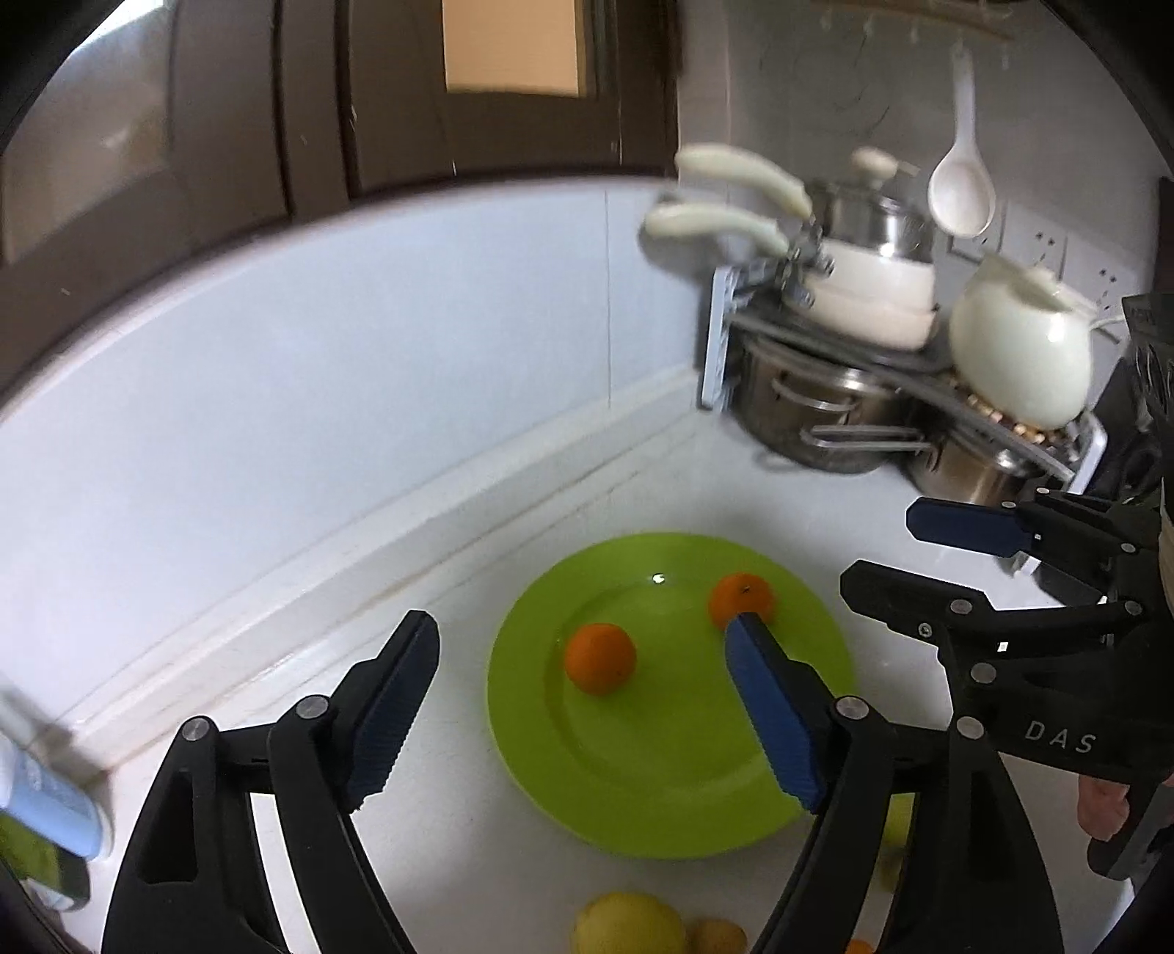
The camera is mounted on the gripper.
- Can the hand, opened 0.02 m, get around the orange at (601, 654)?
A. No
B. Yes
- A
